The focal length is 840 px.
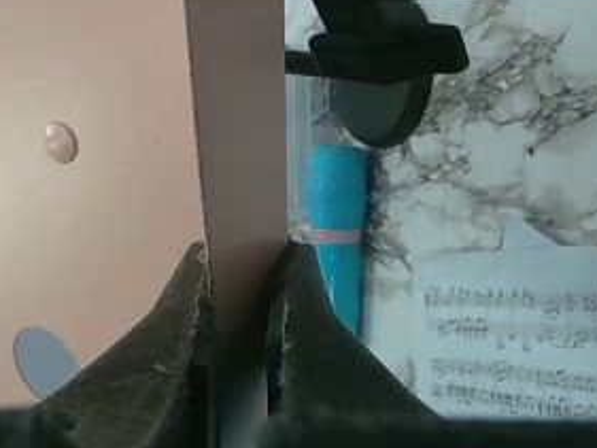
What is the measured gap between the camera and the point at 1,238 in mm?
175

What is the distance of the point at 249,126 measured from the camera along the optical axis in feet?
0.45

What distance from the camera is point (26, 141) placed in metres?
0.16

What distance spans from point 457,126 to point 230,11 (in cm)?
41.5

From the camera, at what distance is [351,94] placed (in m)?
0.61

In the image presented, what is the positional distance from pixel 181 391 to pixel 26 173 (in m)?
0.10

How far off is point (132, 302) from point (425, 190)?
41.8 cm

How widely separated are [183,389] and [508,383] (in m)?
0.43

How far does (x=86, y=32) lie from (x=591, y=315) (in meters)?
0.34

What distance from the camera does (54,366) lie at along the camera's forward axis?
0.589 feet

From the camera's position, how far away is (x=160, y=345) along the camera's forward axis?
0.10 metres

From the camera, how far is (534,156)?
1.535 feet

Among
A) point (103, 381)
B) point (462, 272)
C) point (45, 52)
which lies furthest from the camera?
point (462, 272)

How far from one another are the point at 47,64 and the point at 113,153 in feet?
0.07

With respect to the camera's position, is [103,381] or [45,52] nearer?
[103,381]

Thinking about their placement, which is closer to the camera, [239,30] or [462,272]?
[239,30]

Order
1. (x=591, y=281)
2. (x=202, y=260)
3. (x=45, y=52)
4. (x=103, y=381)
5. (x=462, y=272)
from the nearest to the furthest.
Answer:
(x=103, y=381) < (x=202, y=260) < (x=45, y=52) < (x=591, y=281) < (x=462, y=272)

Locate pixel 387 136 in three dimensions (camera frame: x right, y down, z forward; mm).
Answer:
(62, -62, 582)

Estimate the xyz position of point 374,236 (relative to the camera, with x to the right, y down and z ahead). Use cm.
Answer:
(5.6, 0.8, 61.6)

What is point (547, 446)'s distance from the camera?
3.4 centimetres

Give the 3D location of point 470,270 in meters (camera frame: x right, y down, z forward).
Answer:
(0.103, 0.027, 0.507)

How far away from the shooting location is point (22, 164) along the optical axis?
6.45 inches

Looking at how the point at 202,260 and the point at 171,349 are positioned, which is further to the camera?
the point at 202,260
